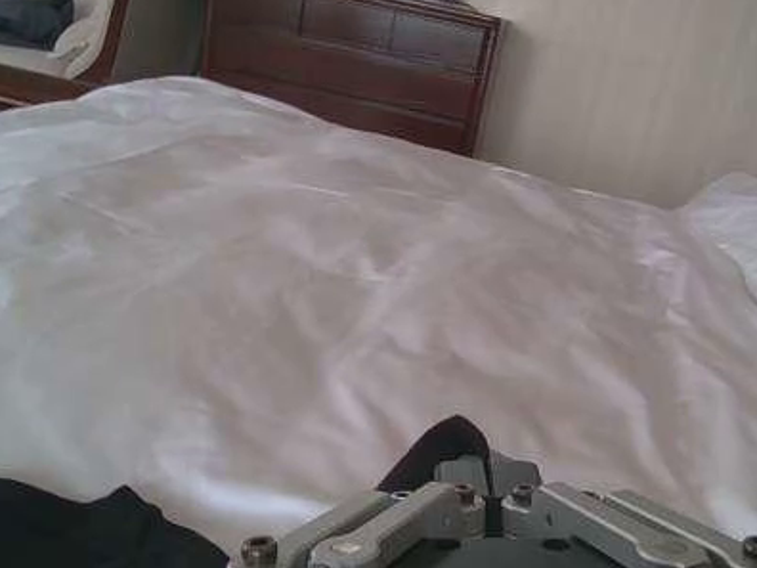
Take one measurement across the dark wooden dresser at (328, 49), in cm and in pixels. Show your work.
Physical size ~ 113.0 cm
Edge pixels: (208, 22), (487, 85)
Apparent size = sqrt((487 - 208)**2 + (85 - 22)**2) = 286 px
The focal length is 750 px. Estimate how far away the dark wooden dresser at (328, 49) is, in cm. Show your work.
Depth = focal length * physical size / apparent size = 750 * 113.0 / 286 = 296.3 cm
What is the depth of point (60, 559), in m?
0.357
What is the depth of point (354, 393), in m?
0.544
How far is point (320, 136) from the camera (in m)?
1.305
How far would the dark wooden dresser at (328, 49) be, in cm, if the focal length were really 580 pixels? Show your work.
Depth = focal length * physical size / apparent size = 580 * 113.0 / 286 = 229.2 cm
